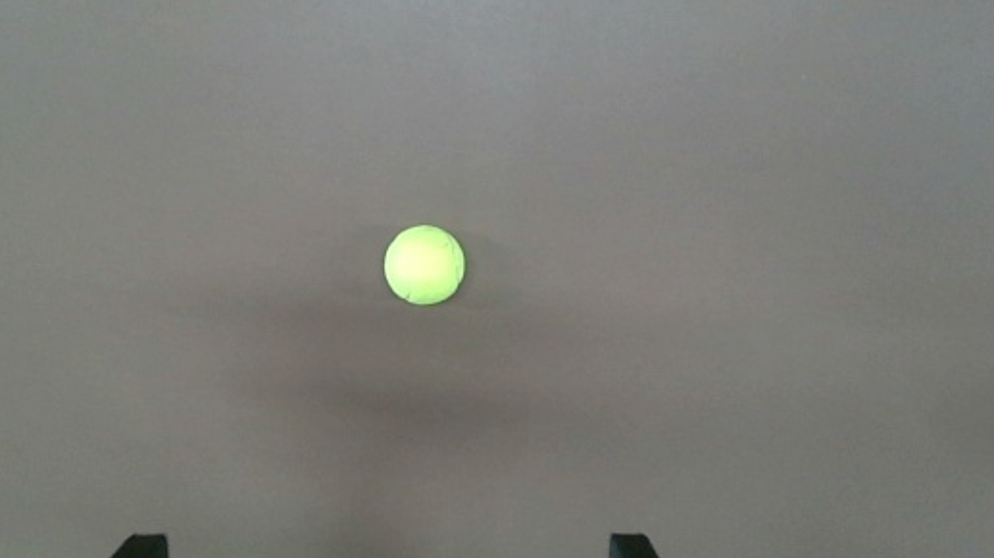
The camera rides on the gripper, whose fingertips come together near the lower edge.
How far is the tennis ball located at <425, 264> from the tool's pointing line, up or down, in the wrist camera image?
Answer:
2.3cm up.
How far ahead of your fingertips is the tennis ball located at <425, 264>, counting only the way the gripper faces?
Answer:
44.3cm.
